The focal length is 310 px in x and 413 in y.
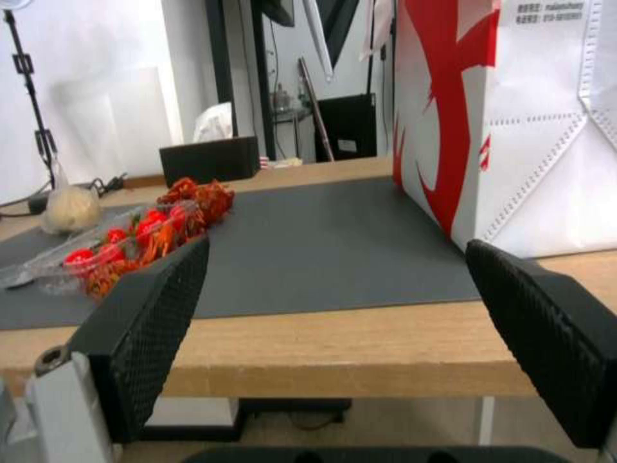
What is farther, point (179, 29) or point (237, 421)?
point (237, 421)

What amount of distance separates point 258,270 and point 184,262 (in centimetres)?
23.9

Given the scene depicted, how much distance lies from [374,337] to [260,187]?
50.7 centimetres

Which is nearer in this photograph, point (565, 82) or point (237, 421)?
point (565, 82)

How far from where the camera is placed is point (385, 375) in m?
0.206

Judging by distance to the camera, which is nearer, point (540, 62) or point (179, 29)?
point (540, 62)

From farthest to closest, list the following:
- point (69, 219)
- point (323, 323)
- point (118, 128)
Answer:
1. point (118, 128)
2. point (69, 219)
3. point (323, 323)

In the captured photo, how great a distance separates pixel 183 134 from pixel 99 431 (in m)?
0.918

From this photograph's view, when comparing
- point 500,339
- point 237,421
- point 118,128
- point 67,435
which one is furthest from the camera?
point 237,421

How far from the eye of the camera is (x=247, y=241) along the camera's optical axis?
1.392 feet

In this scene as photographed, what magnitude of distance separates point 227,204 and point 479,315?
44.1cm

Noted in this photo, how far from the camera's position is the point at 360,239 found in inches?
14.91

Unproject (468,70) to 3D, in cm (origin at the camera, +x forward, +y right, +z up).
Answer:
(27.5, 13.9, 10.6)

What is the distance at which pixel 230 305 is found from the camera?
0.957 ft

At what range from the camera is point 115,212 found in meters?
0.652

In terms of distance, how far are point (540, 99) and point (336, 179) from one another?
426mm

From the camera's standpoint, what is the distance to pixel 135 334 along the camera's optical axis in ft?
0.261

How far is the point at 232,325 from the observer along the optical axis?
26.5cm

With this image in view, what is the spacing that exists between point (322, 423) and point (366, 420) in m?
0.168

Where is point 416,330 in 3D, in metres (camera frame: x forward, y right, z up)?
(0.228, 0.077, -0.054)

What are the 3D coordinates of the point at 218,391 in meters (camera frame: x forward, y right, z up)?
(0.230, -0.068, -0.089)

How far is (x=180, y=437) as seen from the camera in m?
1.188

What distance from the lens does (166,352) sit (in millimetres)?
95
